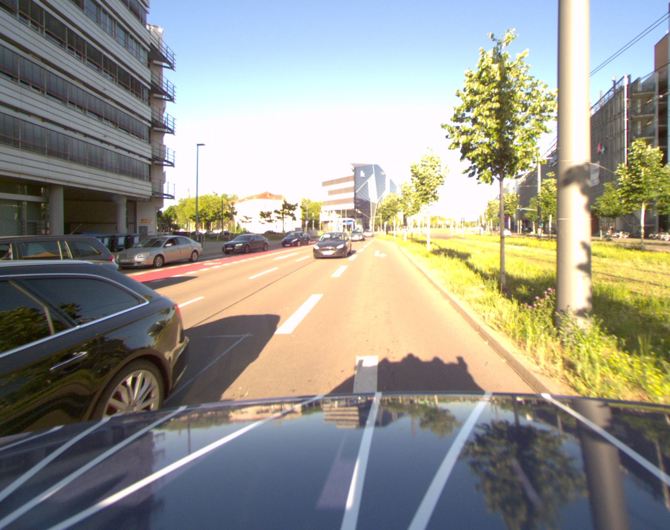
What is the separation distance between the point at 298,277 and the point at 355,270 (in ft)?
7.78

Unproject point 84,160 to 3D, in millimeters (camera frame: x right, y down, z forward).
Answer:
(-15683, -6799, 22639)

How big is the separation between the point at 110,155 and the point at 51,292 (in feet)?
90.6

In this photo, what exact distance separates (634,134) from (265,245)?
52227 millimetres

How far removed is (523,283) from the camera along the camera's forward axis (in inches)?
329

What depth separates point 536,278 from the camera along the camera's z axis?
366 inches

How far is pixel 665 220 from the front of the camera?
39.1 metres

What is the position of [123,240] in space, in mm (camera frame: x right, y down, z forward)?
(-15240, -1992, 26394)

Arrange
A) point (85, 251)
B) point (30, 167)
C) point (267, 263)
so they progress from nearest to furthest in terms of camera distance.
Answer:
point (85, 251) → point (267, 263) → point (30, 167)

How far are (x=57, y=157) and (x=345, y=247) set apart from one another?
17.8 m

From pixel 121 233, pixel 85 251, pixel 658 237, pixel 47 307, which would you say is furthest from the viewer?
pixel 658 237

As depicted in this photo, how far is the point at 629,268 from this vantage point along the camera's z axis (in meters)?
11.8

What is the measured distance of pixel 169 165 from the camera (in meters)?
34.1

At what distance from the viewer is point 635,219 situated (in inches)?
1591

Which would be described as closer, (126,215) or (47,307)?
(47,307)

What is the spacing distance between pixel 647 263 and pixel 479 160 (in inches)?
490

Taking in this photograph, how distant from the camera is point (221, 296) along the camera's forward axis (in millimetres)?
9248

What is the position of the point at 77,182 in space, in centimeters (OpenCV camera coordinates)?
(-1559, -521, 2214)

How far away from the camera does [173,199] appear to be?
34.6 meters

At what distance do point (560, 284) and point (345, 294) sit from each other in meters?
5.46

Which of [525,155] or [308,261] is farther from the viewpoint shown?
[308,261]

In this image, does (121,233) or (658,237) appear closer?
(121,233)

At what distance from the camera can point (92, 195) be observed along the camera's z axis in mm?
27611
